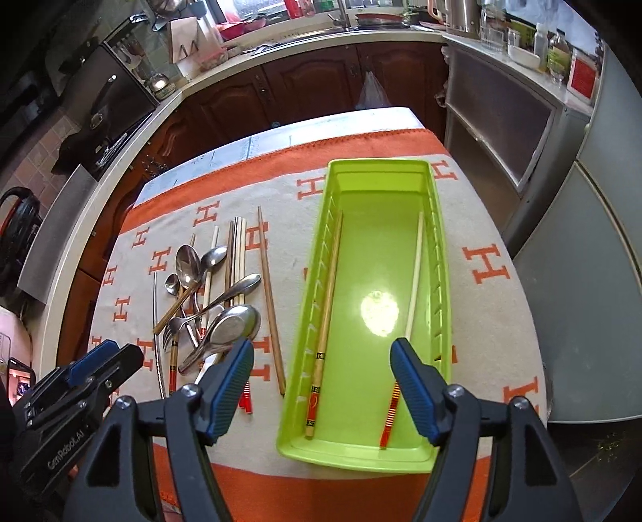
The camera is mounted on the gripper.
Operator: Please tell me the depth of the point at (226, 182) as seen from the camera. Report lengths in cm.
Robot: 37.6 centimetres
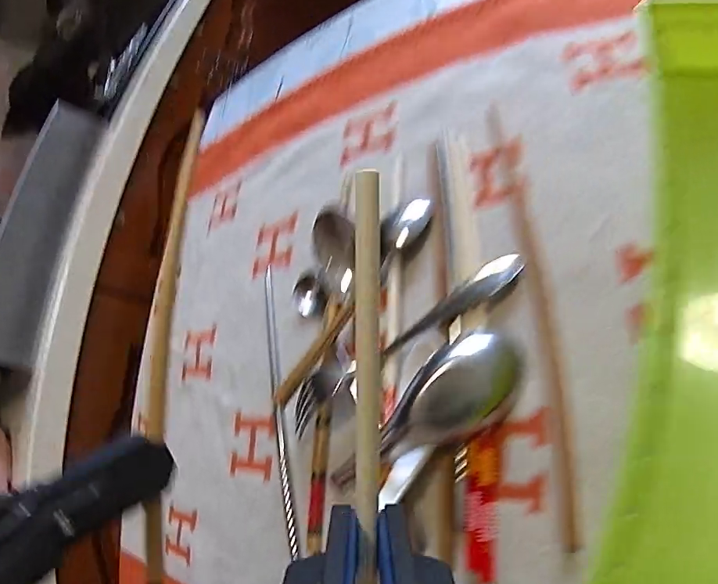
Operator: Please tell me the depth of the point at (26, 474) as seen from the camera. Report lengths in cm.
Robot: 38.8 centimetres
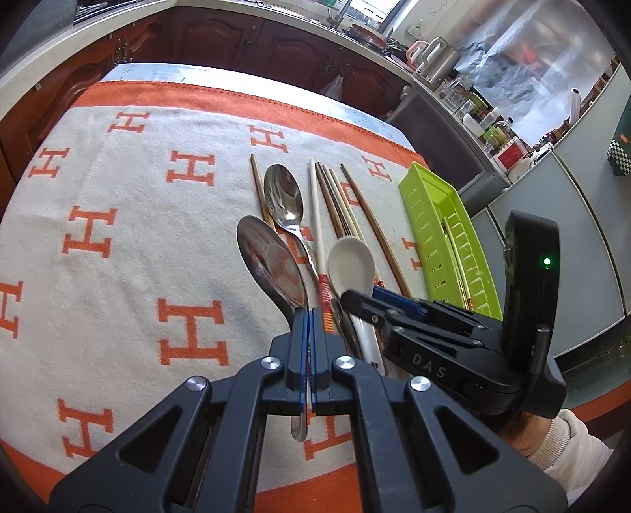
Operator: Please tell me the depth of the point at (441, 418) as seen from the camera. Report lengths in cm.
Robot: 5.2 centimetres
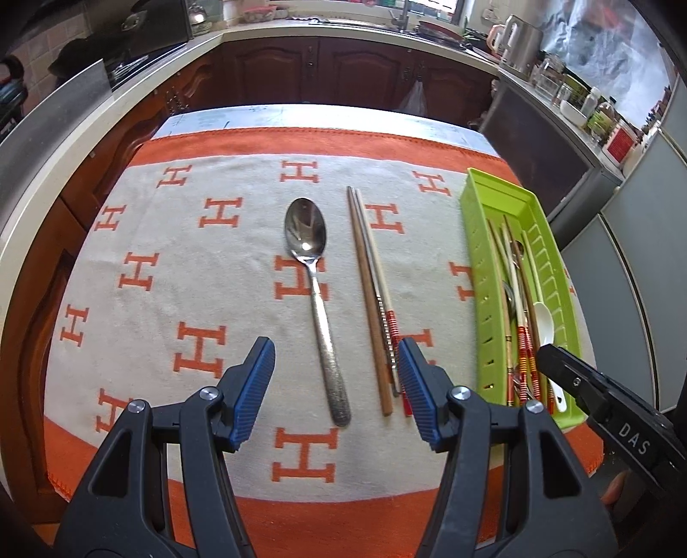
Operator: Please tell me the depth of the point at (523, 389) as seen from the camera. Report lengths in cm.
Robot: 16.3 centimetres
